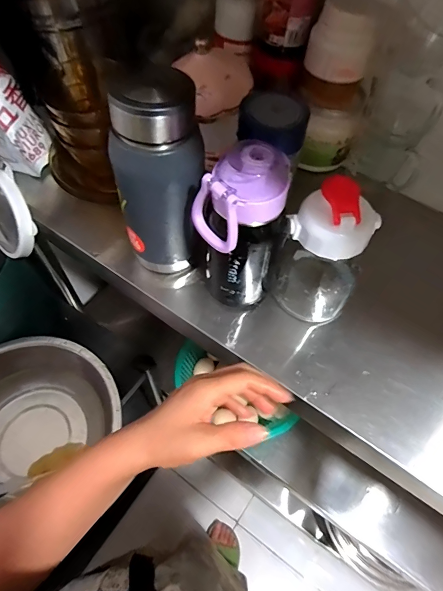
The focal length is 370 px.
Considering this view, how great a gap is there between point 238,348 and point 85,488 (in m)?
0.31

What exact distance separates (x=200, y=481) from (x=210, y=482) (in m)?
0.03

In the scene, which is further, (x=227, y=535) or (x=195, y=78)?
(x=227, y=535)

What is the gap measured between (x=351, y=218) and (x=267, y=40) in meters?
0.32

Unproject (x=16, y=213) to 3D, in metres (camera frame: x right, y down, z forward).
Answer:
(-0.268, -0.107, 0.490)

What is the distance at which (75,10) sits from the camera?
1.633 ft

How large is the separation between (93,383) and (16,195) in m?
0.31

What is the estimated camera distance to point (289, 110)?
356mm

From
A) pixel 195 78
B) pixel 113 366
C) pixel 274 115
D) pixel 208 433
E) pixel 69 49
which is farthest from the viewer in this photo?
pixel 113 366

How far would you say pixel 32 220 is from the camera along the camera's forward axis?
1.606ft

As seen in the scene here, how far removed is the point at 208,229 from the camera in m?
0.36

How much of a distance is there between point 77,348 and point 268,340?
1.027 feet

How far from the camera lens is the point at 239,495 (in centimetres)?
122.1

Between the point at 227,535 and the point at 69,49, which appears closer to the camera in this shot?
the point at 69,49

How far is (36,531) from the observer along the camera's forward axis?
1.042 feet

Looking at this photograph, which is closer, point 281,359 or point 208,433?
point 208,433

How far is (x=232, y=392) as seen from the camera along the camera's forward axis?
334mm

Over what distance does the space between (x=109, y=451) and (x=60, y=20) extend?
54.0cm

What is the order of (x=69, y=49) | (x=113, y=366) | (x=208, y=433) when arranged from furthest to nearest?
(x=113, y=366) → (x=69, y=49) → (x=208, y=433)

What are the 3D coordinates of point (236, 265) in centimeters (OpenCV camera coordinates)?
(1.5, -3.1, 38.5)

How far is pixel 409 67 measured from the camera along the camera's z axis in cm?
43.7

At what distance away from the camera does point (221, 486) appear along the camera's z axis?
4.050 feet

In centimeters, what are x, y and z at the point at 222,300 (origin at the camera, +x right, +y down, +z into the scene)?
(0.2, 0.6, 45.6)
